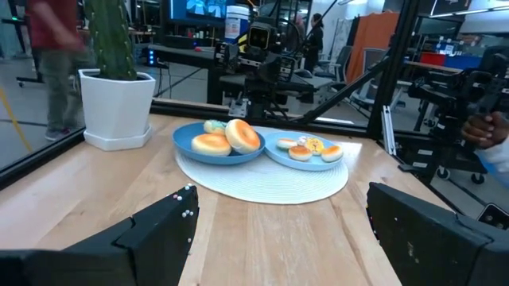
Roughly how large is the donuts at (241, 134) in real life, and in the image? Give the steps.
True span ≈ 8.1 cm
Edges: (233, 119), (250, 152)
Span in pixels = √((250 - 233)² + (152 - 119)²) = 37 px
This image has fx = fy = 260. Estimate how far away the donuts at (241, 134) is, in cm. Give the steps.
Distance = focal length × true span / span in pixels = 260 × 8.1 / 37 = 56.9 cm
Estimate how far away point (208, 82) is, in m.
1.152
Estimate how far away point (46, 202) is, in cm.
35.3
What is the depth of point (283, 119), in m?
0.779
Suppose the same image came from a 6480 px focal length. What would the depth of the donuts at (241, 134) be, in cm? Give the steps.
Distance = focal length × true span / span in pixels = 6480 × 8.1 / 37 = 1418.6 cm
